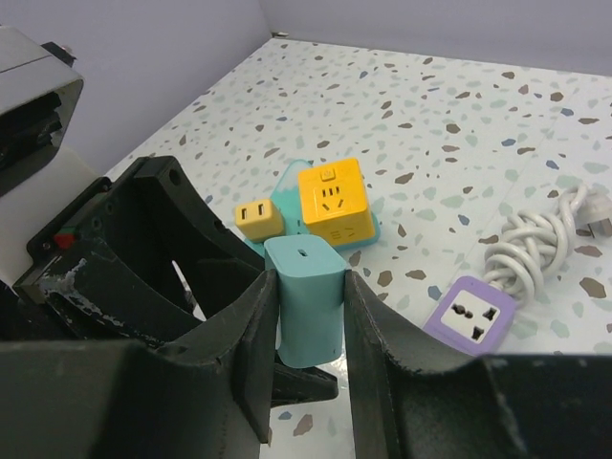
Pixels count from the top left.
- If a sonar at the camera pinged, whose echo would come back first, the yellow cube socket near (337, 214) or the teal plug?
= the teal plug
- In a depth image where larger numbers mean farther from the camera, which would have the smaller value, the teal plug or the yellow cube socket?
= the teal plug
